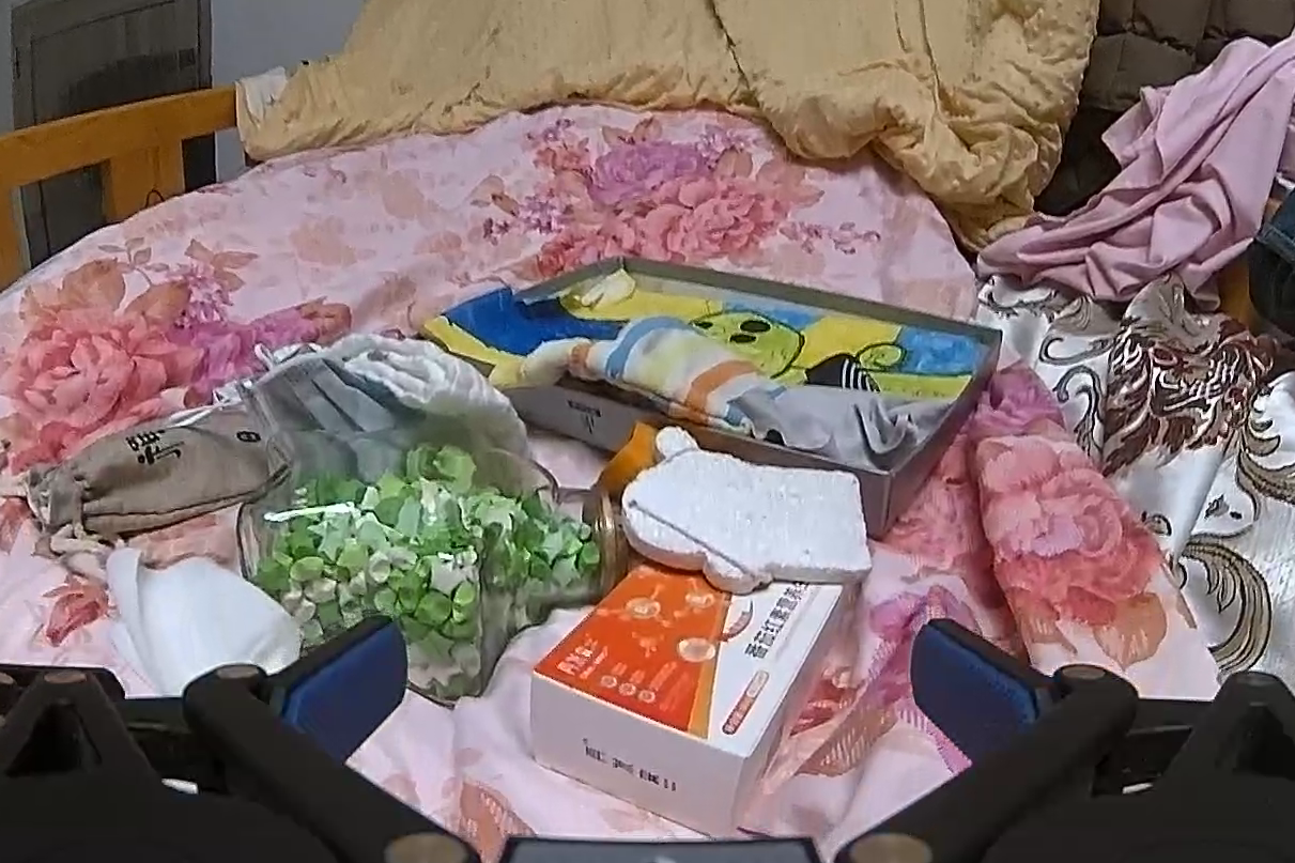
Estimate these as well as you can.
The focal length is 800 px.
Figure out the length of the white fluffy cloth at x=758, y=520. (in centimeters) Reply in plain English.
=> My estimate is 10 centimetres.
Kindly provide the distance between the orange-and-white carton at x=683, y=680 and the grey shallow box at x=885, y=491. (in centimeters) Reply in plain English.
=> Straight line: 16 centimetres.
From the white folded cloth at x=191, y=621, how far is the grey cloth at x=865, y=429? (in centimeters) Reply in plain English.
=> Around 32 centimetres.
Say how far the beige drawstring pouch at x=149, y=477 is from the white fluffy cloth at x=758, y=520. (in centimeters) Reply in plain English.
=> roughly 29 centimetres
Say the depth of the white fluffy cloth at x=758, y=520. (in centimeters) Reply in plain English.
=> Depth: 30 centimetres.
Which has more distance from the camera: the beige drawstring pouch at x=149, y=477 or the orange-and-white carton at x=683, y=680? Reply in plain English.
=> The beige drawstring pouch is more distant.
